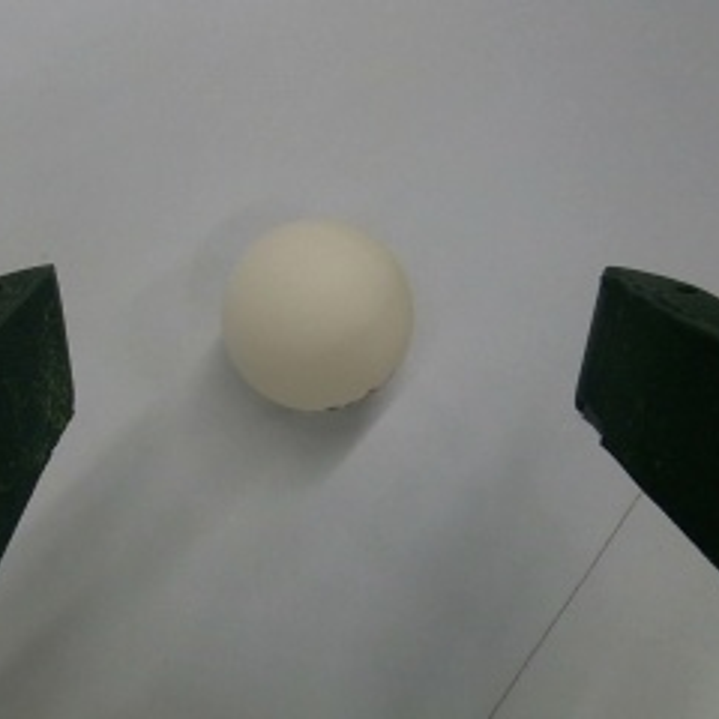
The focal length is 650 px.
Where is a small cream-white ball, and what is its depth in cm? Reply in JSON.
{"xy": [319, 316], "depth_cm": 12.1}
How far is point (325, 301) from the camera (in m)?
0.12
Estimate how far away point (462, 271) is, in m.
0.17
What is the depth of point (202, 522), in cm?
13.7
